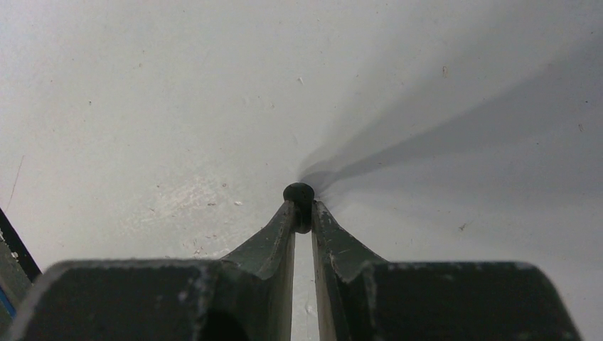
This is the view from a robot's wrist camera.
The tiny black earbud @ [299, 195] is at a depth of 15.7 centimeters.
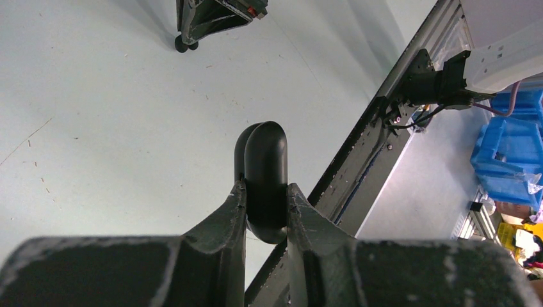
The black oval charging case @ [266, 173] is at a depth of 13.6 centimeters.
